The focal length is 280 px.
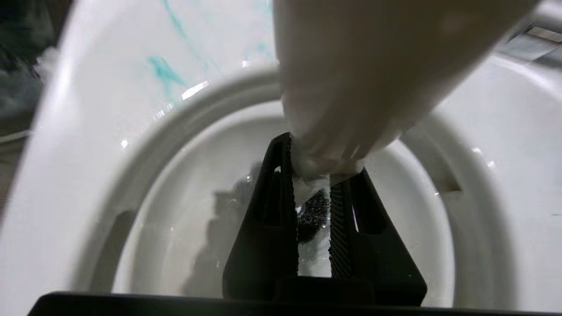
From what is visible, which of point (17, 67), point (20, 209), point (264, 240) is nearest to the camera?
point (264, 240)

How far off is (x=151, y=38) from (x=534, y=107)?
0.277m

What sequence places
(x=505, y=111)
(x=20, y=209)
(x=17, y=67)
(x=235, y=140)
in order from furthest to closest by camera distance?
(x=17, y=67)
(x=235, y=140)
(x=505, y=111)
(x=20, y=209)

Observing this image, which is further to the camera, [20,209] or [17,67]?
[17,67]

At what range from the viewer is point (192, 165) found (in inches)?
10.03

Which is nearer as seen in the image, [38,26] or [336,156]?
[336,156]

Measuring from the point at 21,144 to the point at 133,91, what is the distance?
0.215 metres

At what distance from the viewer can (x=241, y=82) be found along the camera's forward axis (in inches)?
7.76

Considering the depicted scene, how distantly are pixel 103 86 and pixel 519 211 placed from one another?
0.294 metres

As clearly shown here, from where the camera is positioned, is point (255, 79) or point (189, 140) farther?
point (189, 140)

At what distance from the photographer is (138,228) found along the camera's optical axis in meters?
0.225

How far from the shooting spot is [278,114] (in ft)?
0.845

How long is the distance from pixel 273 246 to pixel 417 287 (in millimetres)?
38

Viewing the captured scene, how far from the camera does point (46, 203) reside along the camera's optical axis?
0.542ft

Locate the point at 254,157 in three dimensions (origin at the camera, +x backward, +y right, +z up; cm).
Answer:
(-30.0, -2.9, 0.0)

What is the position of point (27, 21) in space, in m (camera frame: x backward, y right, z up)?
(-0.379, -0.340, 0.182)

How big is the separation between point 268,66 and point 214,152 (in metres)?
0.104

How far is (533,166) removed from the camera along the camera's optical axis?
0.204 m

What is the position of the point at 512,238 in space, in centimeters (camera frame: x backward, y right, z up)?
(-19.9, 16.3, -5.7)

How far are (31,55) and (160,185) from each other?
338 mm

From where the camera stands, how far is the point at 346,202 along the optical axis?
0.301 feet

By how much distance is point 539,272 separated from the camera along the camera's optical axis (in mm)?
196

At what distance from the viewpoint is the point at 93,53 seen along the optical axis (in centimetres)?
17.9
